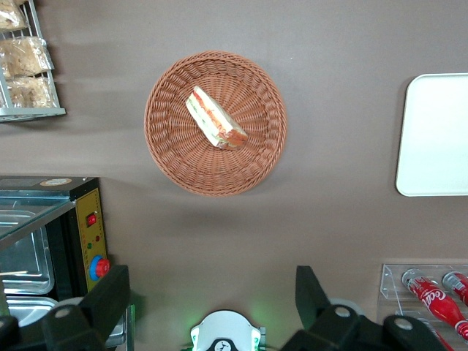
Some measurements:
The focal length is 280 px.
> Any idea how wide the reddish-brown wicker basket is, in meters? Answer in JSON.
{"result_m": 0.29}
